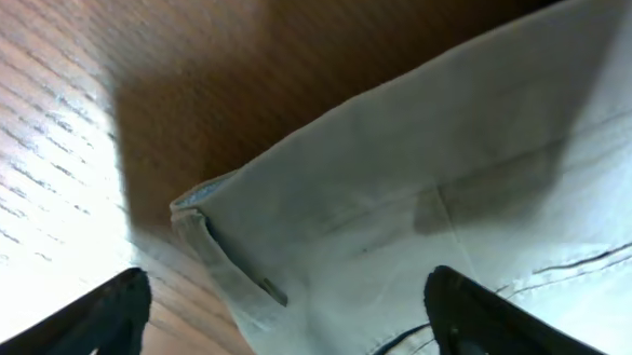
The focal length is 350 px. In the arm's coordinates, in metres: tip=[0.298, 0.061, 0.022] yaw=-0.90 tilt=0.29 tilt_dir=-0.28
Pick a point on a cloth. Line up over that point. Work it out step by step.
Cloth: pixel (460, 172)
Going straight down, the gripper lands at: (262, 225)
Error right in the picture ≈ 0.080 m
Error up in the picture ≈ 0.016 m
Picture right, in the arm's axes = (cos(yaw), sin(yaw)) = (cos(-0.90), sin(-0.90)) = (0.622, -0.783)
Picture up, in the arm's axes = (-sin(yaw), cos(yaw)) = (0.783, 0.622)
Move = error right × picture right + error up × picture up = 0.080 × (0.622, -0.783) + 0.016 × (0.783, 0.622) = (0.062, -0.053) m
Target = tip + move = (0.298, 0.061) + (0.062, -0.053) = (0.360, 0.008) m
Distance to move = √(0.062² + (-0.053)²) = 0.082 m
Lined up already (within 0.02 m)? 0.082 ≥ 0.02, so no
